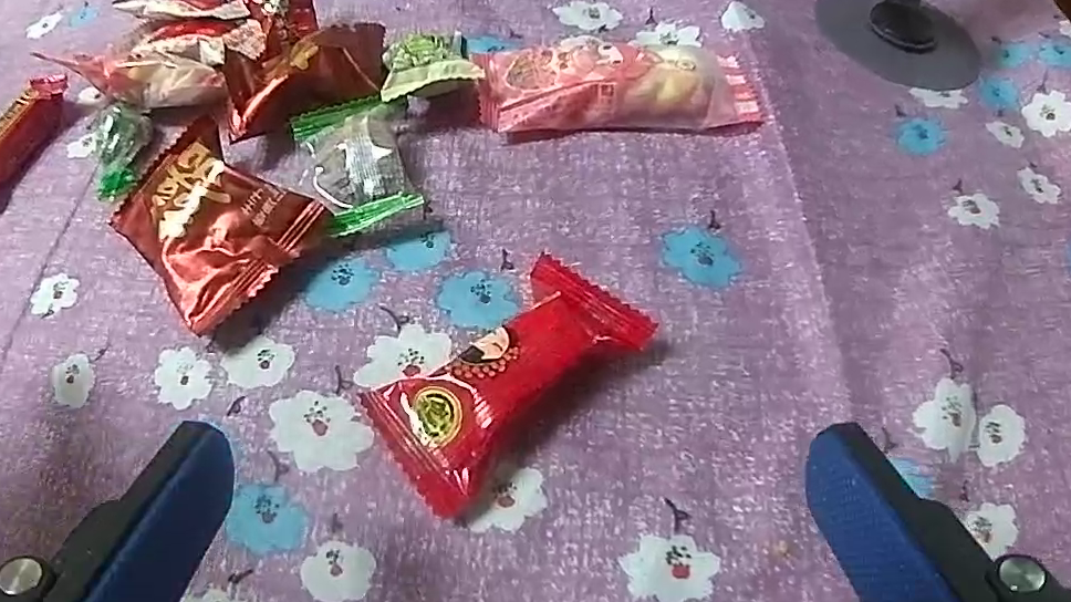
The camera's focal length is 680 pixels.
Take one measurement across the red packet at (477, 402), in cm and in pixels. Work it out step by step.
True size ≈ 6.6 cm
Opposite edges: (398, 463), (614, 297)
Apparent size = √((614 − 398)² + (463 − 297)²) = 272 px
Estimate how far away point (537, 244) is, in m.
0.199
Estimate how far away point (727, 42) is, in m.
0.246
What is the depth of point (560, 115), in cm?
22.3
